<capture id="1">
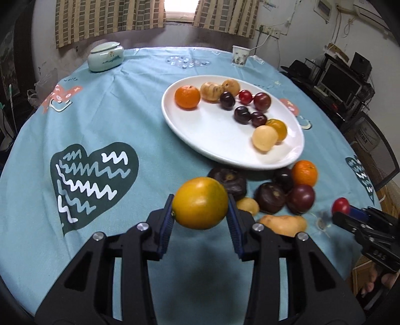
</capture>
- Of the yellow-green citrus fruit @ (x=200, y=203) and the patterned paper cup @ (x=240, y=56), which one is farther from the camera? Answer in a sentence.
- Comparing how far the patterned paper cup @ (x=240, y=56) and the yellow-green citrus fruit @ (x=200, y=203) are from the camera, the farther is the patterned paper cup.
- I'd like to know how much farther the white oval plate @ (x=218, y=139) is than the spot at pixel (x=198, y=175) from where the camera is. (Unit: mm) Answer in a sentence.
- The depth of the white oval plate @ (x=218, y=139) exceeds that of the spot at pixel (x=198, y=175) by 38 mm.
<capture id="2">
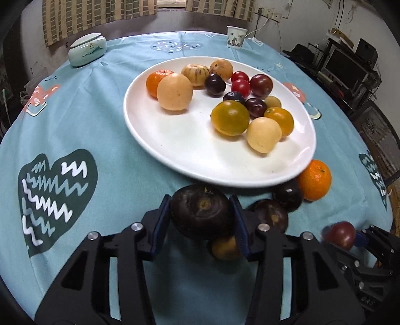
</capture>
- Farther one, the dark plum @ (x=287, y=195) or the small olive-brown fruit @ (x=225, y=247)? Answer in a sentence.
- Seen from the camera, of the dark plum @ (x=287, y=195) and the small olive-brown fruit @ (x=225, y=247) the further one is the dark plum.
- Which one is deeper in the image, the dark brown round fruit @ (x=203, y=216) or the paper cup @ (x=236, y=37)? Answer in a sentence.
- Of the paper cup @ (x=236, y=37) and the dark brown round fruit @ (x=203, y=216), the more distant from the viewpoint is the paper cup.
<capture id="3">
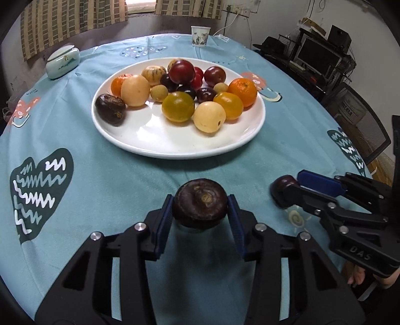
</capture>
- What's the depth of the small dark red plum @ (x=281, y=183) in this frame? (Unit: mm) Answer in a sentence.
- The small dark red plum @ (x=281, y=183) sits 135 mm from the camera.
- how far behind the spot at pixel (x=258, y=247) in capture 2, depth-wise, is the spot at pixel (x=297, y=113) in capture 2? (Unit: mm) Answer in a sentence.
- Along the optical axis, the spot at pixel (x=297, y=113) in capture 2 is offset behind the spot at pixel (x=258, y=247) in capture 2 by 132 mm.
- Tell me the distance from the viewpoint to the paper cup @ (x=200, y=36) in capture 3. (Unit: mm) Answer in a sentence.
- The paper cup @ (x=200, y=36) in capture 3 sits 425 mm from the camera.
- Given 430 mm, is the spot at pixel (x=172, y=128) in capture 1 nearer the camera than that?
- Yep.
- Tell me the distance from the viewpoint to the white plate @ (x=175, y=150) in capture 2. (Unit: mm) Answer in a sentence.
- By my estimate, the white plate @ (x=175, y=150) in capture 2 is 151 mm from the camera.
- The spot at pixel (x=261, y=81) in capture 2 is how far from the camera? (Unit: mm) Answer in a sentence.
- The picture puts the spot at pixel (x=261, y=81) in capture 2 at a depth of 208 mm.
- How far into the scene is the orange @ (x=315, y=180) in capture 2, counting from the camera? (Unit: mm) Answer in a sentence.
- The orange @ (x=315, y=180) in capture 2 lies at roughly 120 mm from the camera.
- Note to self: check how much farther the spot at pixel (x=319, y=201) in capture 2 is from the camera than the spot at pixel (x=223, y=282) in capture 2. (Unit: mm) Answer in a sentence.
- Relative to the camera, the spot at pixel (x=319, y=201) in capture 2 is deeper than the spot at pixel (x=223, y=282) in capture 2 by 50 mm.
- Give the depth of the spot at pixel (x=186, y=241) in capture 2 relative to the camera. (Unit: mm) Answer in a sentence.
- The camera depth at the spot at pixel (x=186, y=241) in capture 2 is 110 mm.
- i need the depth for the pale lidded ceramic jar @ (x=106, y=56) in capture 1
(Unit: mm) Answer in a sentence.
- In camera coordinates, the pale lidded ceramic jar @ (x=106, y=56) in capture 1 has a depth of 339 mm.
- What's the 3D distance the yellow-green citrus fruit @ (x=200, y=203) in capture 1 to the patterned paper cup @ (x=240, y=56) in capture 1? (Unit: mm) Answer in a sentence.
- The segment joining the yellow-green citrus fruit @ (x=200, y=203) in capture 1 and the patterned paper cup @ (x=240, y=56) in capture 1 has a length of 597 mm.
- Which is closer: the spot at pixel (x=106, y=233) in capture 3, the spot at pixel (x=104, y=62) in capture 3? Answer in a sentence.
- Measured from the camera, the closer of the spot at pixel (x=106, y=233) in capture 3 and the spot at pixel (x=104, y=62) in capture 3 is the spot at pixel (x=106, y=233) in capture 3.
